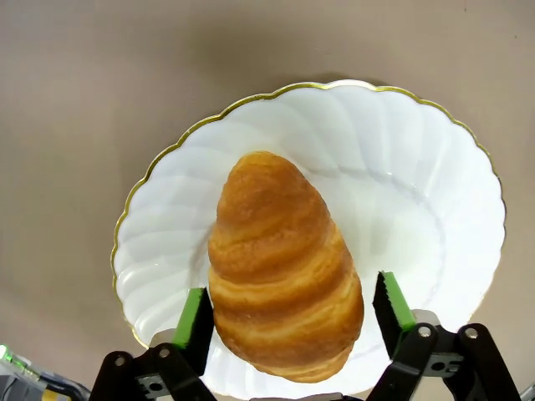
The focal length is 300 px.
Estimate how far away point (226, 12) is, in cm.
9.9
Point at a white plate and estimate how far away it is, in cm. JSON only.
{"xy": [418, 167], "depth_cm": 12.3}
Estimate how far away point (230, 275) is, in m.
0.104
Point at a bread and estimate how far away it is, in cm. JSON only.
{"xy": [280, 260], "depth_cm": 9.8}
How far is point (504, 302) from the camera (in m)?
0.195
